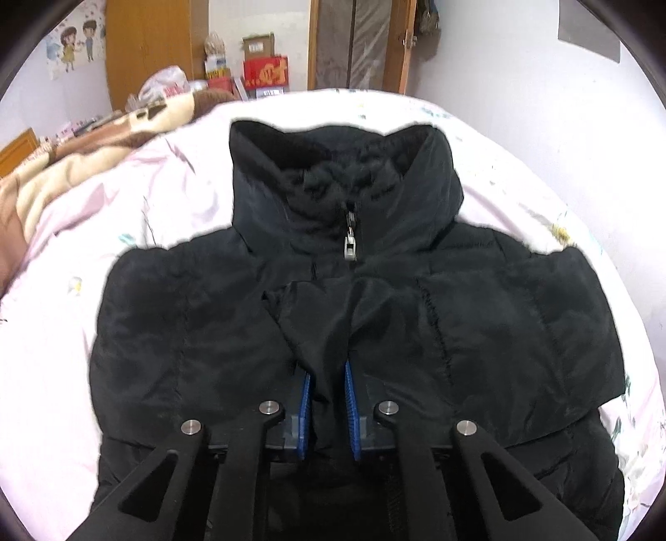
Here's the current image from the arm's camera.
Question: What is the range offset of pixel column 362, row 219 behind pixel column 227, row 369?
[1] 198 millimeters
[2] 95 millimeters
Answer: 2

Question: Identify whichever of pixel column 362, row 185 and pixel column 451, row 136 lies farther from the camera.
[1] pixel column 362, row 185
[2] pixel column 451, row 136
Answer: 2

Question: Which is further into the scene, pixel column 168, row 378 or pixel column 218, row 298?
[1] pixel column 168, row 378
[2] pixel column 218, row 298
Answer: 2

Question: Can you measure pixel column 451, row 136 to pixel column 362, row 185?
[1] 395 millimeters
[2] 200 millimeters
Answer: 1

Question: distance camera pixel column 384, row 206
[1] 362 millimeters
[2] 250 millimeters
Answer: 2

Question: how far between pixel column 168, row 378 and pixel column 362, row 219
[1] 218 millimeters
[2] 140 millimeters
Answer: 1

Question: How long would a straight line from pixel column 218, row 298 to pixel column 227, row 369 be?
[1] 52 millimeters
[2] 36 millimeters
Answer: 1

